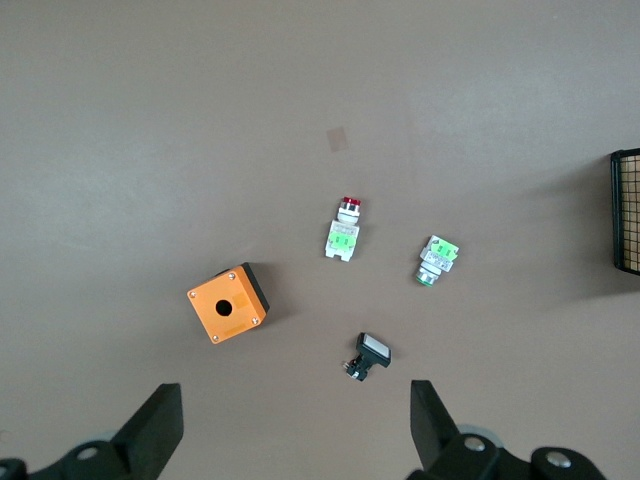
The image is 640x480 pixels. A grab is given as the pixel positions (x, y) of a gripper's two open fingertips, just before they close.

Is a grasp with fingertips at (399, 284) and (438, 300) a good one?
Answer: No

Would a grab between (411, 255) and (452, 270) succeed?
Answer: Yes

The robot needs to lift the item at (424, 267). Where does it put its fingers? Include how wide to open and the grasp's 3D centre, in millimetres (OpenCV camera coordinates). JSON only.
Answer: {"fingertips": [[413, 252], [452, 269]], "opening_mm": 58, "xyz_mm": [149, 22, 526]}

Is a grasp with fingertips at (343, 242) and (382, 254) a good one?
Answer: No

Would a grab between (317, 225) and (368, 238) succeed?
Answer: Yes

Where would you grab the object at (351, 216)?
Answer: [[324, 222], [364, 232]]

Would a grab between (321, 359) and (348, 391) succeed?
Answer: No

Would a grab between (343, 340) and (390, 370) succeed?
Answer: Yes

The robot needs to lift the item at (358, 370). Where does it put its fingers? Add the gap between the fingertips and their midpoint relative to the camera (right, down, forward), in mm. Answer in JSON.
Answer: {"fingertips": [[343, 335], [393, 370]], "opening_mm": 88, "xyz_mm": [64, 154, 549]}

